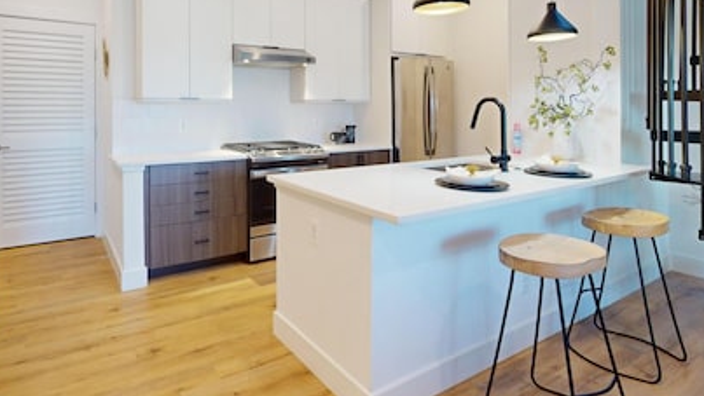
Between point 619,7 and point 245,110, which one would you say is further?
point 245,110

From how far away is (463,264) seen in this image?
7.33 feet

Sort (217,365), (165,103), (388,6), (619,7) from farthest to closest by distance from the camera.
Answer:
(388,6), (165,103), (619,7), (217,365)

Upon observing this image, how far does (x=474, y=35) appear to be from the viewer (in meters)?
4.99

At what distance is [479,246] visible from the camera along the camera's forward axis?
90.9 inches

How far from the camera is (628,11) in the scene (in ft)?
10.8

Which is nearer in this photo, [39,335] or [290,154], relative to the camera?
[39,335]

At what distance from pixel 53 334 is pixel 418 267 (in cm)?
210

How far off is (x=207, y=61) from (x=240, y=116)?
75 centimetres

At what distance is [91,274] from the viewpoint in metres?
3.32

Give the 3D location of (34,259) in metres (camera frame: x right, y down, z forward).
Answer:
(-2.75, 0.53, 3.55)

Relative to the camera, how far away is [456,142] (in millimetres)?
5244

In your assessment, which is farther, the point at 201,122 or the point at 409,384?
the point at 201,122

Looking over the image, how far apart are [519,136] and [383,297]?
2.46 m

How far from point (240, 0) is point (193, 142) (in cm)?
137

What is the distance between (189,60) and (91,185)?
178cm

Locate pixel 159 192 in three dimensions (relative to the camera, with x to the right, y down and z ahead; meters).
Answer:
(-1.48, -0.04, 3.24)

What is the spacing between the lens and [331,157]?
425cm

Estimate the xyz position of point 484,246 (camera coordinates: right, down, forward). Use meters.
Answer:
(0.63, 0.23, 2.34)

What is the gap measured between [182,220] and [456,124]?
10.9 ft

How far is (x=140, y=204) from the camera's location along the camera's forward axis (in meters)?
3.15

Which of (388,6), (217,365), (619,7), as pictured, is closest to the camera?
(217,365)

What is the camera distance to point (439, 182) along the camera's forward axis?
2.35m
